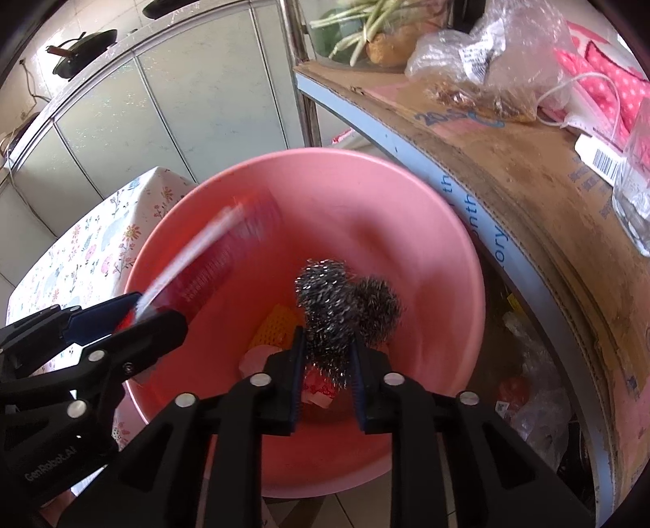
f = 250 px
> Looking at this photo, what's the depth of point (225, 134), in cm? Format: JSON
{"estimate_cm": 76.6}
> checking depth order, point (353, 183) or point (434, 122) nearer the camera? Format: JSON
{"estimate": "point (434, 122)"}
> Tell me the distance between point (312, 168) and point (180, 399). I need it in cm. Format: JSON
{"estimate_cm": 17.8}
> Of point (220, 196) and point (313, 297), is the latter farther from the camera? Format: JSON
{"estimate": false}
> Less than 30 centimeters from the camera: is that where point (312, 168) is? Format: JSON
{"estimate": true}
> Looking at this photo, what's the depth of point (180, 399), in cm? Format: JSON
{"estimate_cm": 6.1}
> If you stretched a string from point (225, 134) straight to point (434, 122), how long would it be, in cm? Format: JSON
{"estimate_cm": 85.5}
